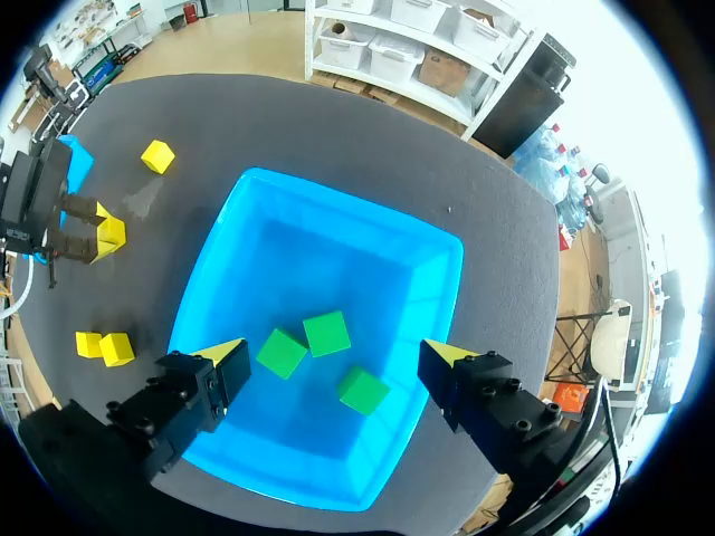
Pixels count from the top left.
In this picture, how far from the camera is the surface at x=316, y=427? I need it in inches. -> about 6.8 inches
How far does the surface at x=517, y=159 lie from the point of view of this shot? I need it in inches. -> about 45.1 inches
Find the depth of the surface at x=525, y=136. I need it in inches. -> about 37.7 inches
Tell me the distance from the viewpoint to the surface at x=327, y=408. I need it in inches. -> about 7.0 inches
